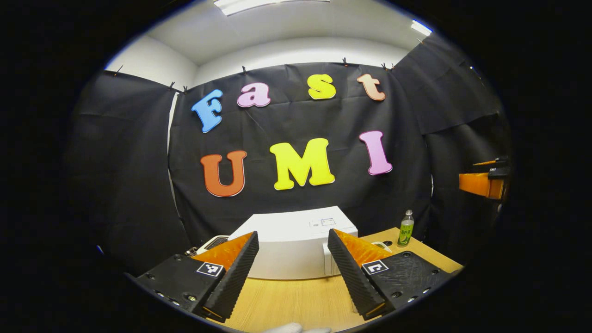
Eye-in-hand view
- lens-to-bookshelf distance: can't see any bookshelf
- bottle (x, y): (406, 228)
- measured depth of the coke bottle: coke bottle not visible
